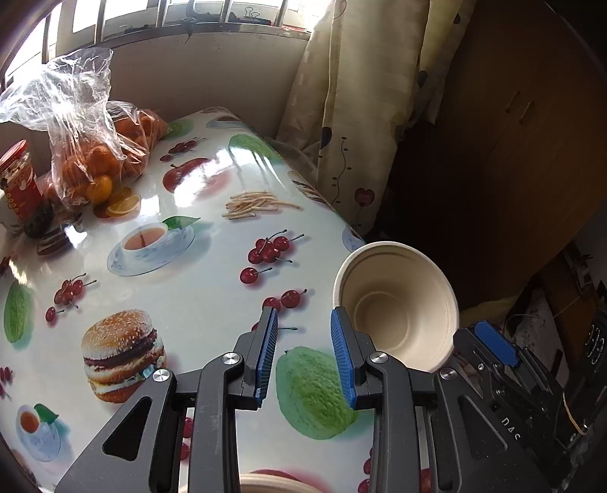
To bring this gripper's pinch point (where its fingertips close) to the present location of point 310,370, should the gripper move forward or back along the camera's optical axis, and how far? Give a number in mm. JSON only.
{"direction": "forward", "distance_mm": 58}

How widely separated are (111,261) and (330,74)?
42.5 cm

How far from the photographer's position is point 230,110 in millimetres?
482

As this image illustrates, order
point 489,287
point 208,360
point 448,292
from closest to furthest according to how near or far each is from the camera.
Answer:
point 208,360 → point 448,292 → point 489,287

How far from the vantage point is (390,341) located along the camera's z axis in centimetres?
21.4

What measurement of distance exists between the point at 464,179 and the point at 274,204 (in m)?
0.703

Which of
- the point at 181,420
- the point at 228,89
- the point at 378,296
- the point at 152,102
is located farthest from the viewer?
the point at 228,89

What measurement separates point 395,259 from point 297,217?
12.5cm

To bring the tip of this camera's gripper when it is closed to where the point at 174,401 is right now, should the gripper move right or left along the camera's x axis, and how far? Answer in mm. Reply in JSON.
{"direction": "left", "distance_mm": 44}

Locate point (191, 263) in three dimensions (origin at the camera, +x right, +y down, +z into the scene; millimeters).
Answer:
(-113, 9, 220)

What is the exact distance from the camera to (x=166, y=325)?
0.587ft

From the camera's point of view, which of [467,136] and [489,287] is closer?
[467,136]

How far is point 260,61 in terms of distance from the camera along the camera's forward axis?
16.22 inches

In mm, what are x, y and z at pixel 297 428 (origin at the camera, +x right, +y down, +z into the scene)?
(-4, 146, 156)

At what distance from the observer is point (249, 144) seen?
1.145 feet

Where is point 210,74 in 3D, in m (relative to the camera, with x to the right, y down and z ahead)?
(-0.205, -0.403, 0.378)

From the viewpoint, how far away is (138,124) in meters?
0.242

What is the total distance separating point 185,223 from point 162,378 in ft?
0.718

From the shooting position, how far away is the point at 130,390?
0.133 metres

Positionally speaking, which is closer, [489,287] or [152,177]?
[152,177]

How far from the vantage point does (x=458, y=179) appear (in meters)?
0.641

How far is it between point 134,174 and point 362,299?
337 millimetres

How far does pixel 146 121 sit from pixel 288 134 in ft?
1.342

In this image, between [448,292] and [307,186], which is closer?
[448,292]

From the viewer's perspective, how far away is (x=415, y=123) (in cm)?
67.9

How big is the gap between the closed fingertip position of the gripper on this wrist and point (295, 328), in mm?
86

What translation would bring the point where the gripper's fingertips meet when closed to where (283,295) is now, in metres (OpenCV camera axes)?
(-0.018, 0.005, 0.095)
